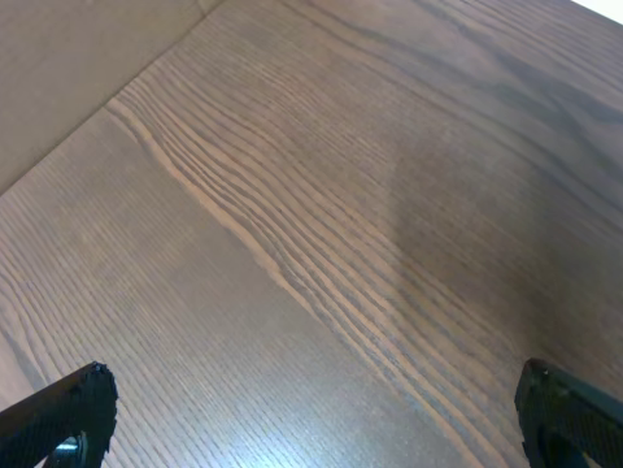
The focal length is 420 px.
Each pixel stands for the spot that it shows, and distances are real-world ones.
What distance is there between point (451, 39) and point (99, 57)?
31.8 cm

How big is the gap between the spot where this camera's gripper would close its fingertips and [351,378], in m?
0.207

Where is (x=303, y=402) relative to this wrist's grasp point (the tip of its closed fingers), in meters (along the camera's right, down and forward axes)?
(-0.004, 0.082, 0.194)

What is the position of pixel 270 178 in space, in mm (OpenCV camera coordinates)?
(-34, -46, 353)

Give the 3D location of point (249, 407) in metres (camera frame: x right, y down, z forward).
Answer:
(-0.043, 0.121, 0.293)

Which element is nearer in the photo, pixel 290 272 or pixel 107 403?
pixel 107 403

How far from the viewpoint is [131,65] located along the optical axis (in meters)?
0.406

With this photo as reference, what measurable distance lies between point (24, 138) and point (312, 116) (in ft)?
0.857

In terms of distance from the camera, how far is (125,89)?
41.1cm

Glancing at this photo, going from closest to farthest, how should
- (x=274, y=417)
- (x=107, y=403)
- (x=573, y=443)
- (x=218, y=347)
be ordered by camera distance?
1. (x=573, y=443)
2. (x=107, y=403)
3. (x=274, y=417)
4. (x=218, y=347)

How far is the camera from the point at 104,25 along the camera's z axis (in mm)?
368

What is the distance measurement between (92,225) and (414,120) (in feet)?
0.950

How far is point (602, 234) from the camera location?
0.979 feet

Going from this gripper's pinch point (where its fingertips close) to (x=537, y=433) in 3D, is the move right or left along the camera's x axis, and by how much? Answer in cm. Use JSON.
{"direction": "right", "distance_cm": 4.6}

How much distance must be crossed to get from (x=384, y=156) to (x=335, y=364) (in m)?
0.167

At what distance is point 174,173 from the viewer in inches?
14.50

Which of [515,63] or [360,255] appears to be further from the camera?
[515,63]

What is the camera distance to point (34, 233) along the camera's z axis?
368 millimetres

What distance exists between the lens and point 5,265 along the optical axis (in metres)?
0.362

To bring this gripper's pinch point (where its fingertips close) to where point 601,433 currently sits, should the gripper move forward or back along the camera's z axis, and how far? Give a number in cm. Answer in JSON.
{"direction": "back", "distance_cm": 3.0}

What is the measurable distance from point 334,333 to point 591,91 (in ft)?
0.919

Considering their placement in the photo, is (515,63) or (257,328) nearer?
(257,328)

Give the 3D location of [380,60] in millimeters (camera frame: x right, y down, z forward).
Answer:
(62, -155, 378)

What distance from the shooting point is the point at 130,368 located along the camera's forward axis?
1.031 feet

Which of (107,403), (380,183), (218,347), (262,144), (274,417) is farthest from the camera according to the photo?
(262,144)

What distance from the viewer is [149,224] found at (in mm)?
355

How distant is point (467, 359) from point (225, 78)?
317mm
